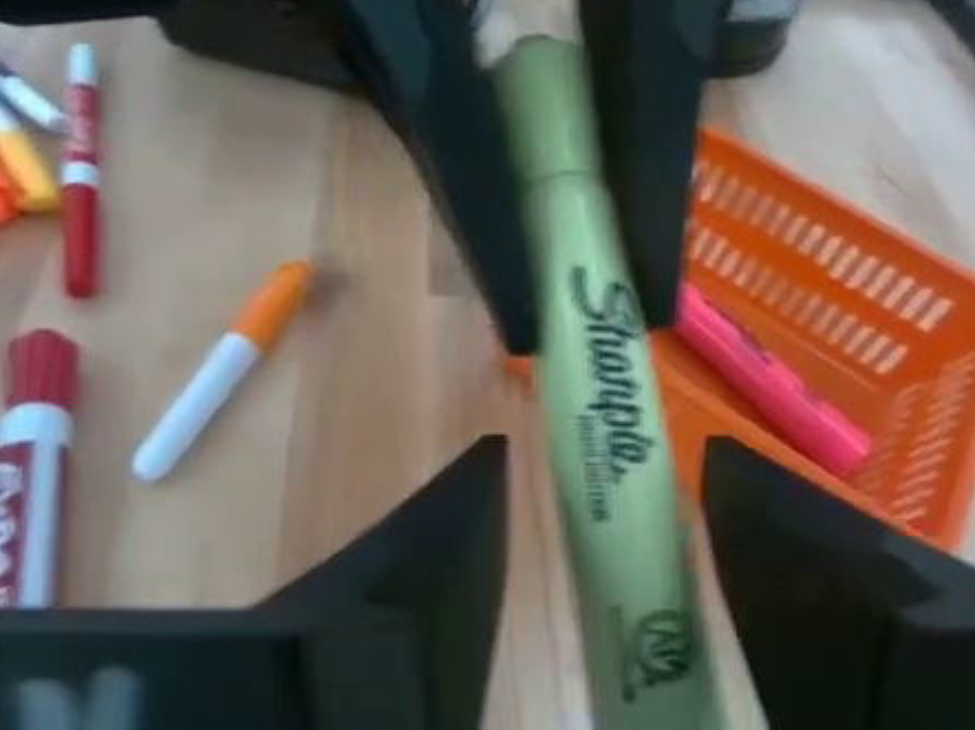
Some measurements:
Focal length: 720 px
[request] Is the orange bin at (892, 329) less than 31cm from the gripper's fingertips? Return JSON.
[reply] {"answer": true}
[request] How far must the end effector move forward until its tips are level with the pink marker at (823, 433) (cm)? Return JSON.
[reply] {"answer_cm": 12.2}
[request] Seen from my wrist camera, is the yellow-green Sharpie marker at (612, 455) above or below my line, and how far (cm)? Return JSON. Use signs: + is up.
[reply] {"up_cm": 0.8}
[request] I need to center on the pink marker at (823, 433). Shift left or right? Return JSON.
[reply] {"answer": "right"}
